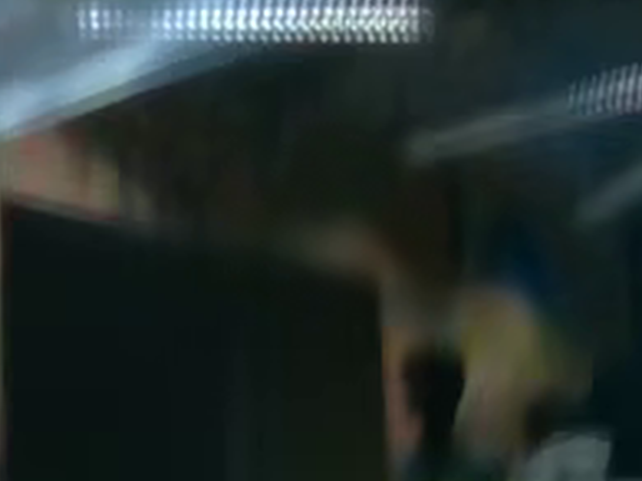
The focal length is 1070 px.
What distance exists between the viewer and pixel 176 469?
3.929ft

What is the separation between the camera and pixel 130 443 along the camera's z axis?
3.809 ft

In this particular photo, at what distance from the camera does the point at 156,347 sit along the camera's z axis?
1235 mm

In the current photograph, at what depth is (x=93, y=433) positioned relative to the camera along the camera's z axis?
1.130 m

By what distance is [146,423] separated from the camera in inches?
46.84
